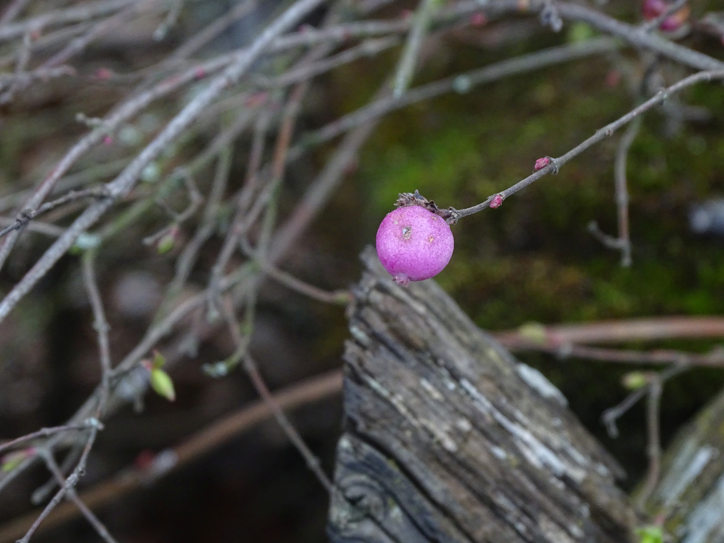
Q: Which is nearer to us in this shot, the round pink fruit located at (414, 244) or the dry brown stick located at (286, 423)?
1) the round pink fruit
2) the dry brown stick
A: 1)
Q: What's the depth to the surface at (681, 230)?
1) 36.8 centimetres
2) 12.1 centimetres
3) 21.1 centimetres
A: 3)
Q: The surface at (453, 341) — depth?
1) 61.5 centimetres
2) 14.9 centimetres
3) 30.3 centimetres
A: 2)
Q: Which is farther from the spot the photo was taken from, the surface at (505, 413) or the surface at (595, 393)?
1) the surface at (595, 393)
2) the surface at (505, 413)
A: 1)
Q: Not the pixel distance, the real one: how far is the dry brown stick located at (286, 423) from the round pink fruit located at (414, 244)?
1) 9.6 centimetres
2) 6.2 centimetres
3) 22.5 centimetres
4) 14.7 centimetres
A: 2)
